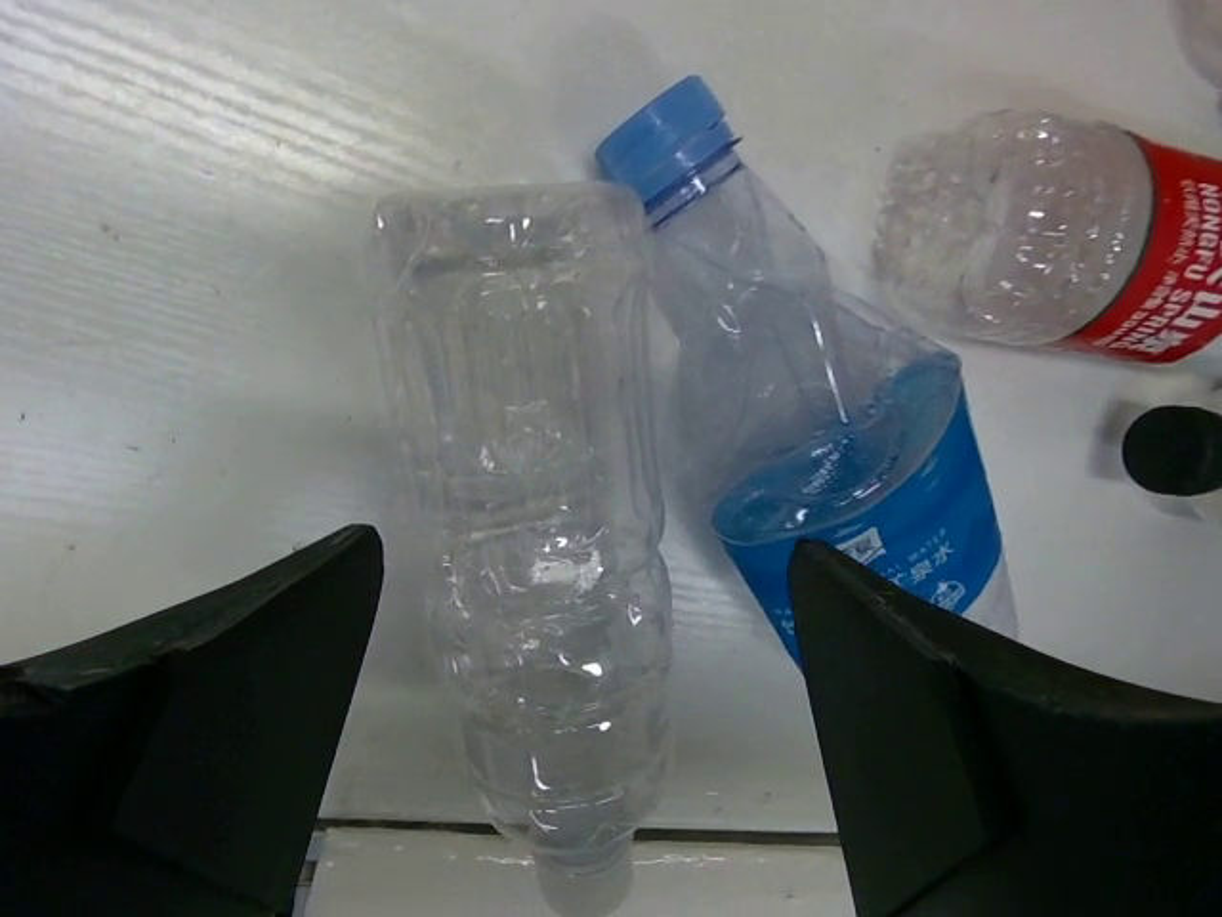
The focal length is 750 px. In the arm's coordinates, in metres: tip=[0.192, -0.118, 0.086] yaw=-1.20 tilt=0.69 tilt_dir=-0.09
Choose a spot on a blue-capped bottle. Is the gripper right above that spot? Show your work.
Blue-capped bottle: pixel (821, 428)
Where the gripper would land: (507, 462)
Error right in the image: about 0.078 m
Error up in the image: about 0.011 m
Image right, in the arm's axes = (cos(yaw), sin(yaw)) = (cos(-1.20), sin(-1.20)) = (0.362, -0.932)
Image up, in the arm's axes = (-sin(yaw), cos(yaw)) = (0.932, 0.362)
Move = error right * image right + error up * image up = 0.078 * (0.362, -0.932) + 0.011 * (0.932, 0.362) = (0.038, -0.069) m
New position = tip + move = (0.192, -0.118) + (0.038, -0.069) = (0.230, -0.187) m
Length of the move = sqrt(0.038^2 + (-0.069)^2) = 0.079 m
Lined up (within 0.02 m)? 0.079 >= 0.02, so no
